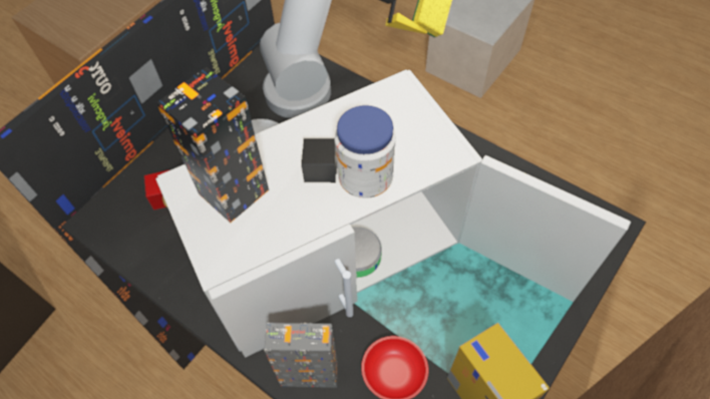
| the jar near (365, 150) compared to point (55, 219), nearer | the jar near (365, 150) |
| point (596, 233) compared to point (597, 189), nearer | point (596, 233) |
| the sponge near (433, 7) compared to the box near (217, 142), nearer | the box |
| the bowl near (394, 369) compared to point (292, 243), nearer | point (292, 243) |
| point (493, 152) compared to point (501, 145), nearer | point (493, 152) |
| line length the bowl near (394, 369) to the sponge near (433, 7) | 69 cm |
